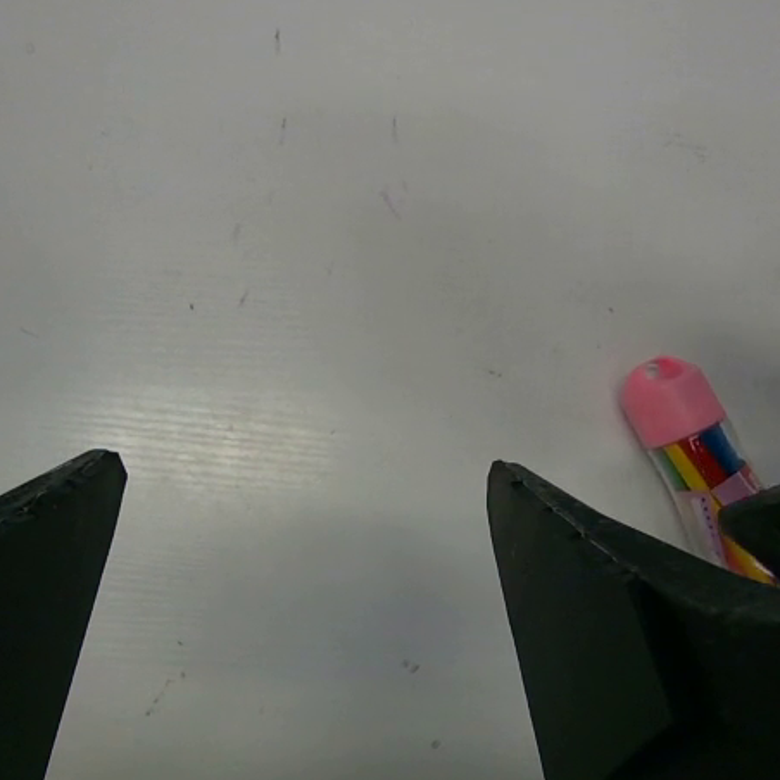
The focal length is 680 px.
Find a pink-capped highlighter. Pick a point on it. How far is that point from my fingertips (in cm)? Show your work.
Where the fingertips would meet: pixel (300, 472), depth ≈ 14.9 cm
Pink-capped highlighter: pixel (670, 406), depth ≈ 33.6 cm
Ahead = object depth - fingertip depth = 33.6 - 14.9 = 18.7 cm
Right of the fingertips ≈ 17.7 cm
Down from the fingertips ≈ -1.2 cm
Straight-line distance = sqrt(ahead^2 + right^2 + down^2) = sqrt(18.7^2 + 17.7^2 + (-1.2)^2) = 25.8 cm
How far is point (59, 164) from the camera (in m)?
0.377
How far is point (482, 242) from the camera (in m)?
0.382
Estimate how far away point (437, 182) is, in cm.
38.7
